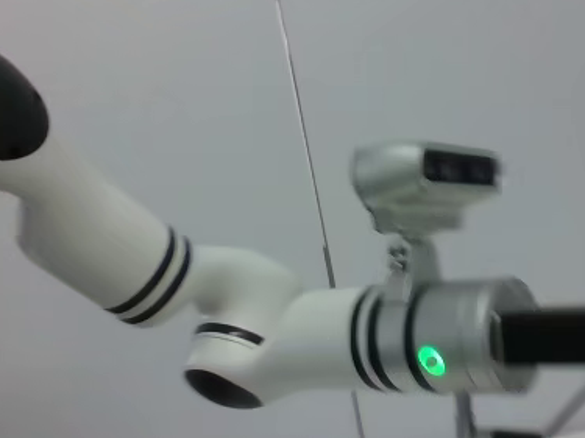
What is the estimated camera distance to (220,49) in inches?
34.04

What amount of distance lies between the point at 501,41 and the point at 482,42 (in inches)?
0.72

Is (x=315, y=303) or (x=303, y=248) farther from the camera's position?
(x=303, y=248)

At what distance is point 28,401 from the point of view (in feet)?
2.89

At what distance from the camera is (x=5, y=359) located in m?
0.88

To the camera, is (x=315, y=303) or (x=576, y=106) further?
(x=576, y=106)

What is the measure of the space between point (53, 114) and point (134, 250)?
35.1cm

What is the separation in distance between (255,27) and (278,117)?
0.278 ft

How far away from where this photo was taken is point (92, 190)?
1.753 feet

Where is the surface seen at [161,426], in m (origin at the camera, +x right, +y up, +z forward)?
(-0.120, -0.191, 0.887)

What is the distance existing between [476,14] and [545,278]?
0.851 ft

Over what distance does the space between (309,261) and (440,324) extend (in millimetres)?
379

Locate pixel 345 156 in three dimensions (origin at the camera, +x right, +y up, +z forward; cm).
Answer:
(4.9, 5.8, 87.4)

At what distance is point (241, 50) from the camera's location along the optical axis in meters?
0.87

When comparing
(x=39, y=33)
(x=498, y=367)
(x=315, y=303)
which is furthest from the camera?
(x=39, y=33)

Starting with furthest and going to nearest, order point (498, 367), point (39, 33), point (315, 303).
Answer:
point (39, 33)
point (315, 303)
point (498, 367)

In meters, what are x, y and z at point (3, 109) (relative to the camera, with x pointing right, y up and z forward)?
(-0.144, 0.055, 0.490)

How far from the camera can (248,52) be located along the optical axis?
2.842 feet

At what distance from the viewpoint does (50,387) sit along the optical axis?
0.88 metres

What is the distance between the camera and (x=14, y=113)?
1.622 feet

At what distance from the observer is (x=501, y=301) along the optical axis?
0.49 meters

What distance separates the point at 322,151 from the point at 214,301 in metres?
0.32

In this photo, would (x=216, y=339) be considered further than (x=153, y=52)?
No
